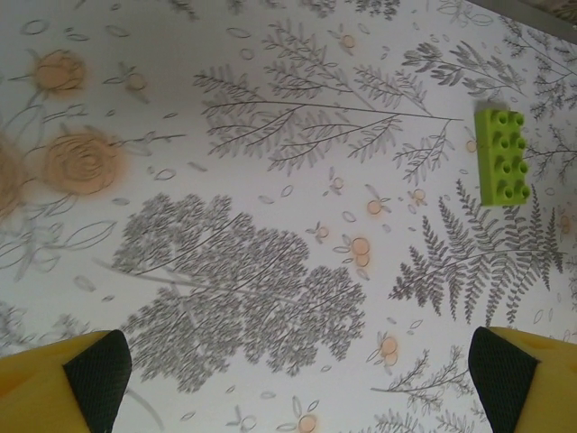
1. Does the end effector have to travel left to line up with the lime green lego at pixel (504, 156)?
Nope.
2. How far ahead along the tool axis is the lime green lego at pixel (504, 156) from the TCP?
For the fingertips to be even with the lime green lego at pixel (504, 156), the arm must advance 15.6 cm.
